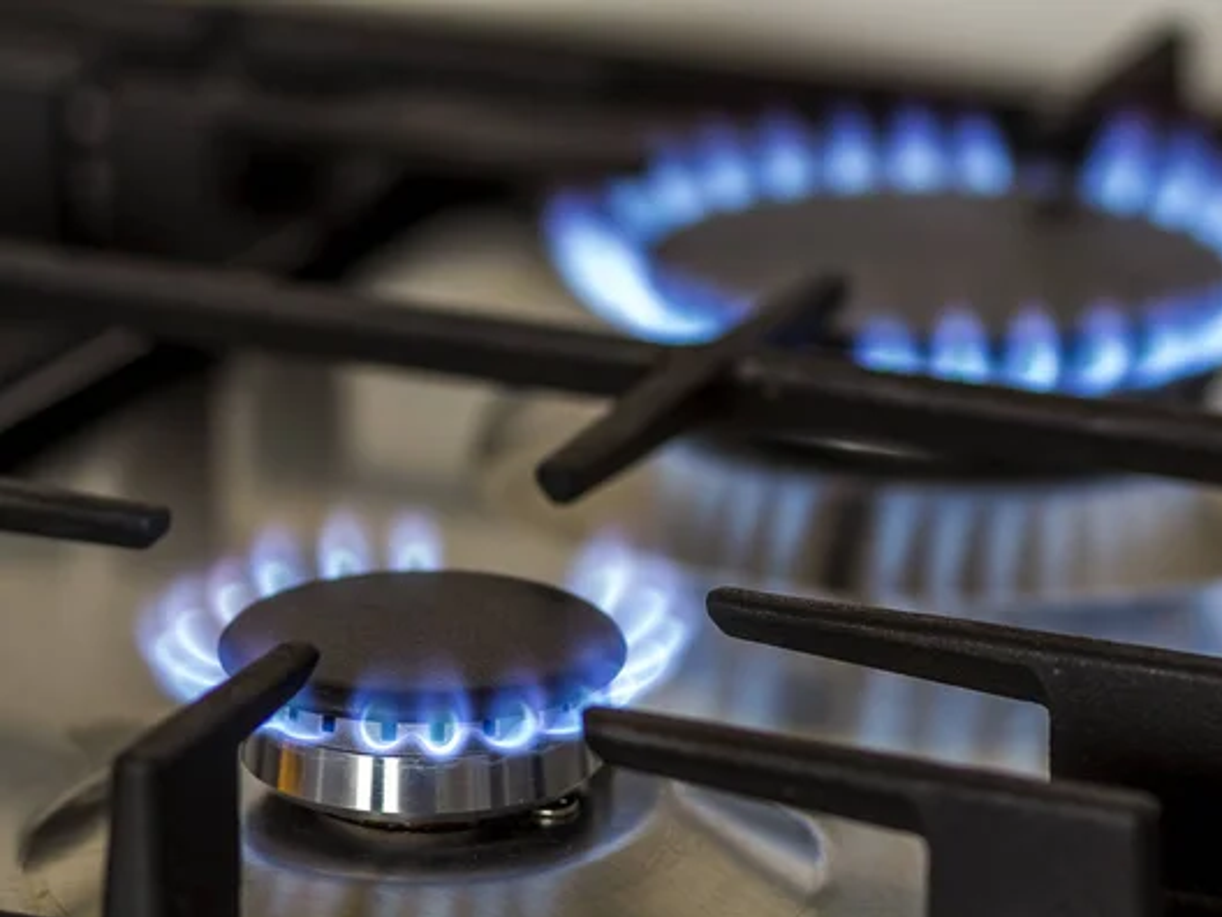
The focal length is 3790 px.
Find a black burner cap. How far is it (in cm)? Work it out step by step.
Location: (436, 642)
Opposite edges: (223, 637), (626, 647)
Size in pixels = √((626 - 223)² + (647 - 637)²) = 403 px
Physical size ≈ 5.2 cm
Distance from the camera = focal length · physical size / size in pixels = 3790 · 5.2 / 403 = 48.9 cm
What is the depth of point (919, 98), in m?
0.768
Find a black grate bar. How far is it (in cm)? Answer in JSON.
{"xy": [1088, 714], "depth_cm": 46.5}
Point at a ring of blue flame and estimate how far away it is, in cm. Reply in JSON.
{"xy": [961, 170], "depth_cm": 71.2}
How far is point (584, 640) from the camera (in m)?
0.491
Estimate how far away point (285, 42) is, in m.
0.792
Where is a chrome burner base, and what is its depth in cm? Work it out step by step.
Location: (417, 779)
Opposite edges: (241, 760), (579, 783)
Size in pixels = √((579 - 241)² + (783 - 760)²) = 339 px
Physical size ≈ 4.3 cm
Distance from the camera = focal length · physical size / size in pixels = 3790 · 4.3 / 339 = 48.1 cm
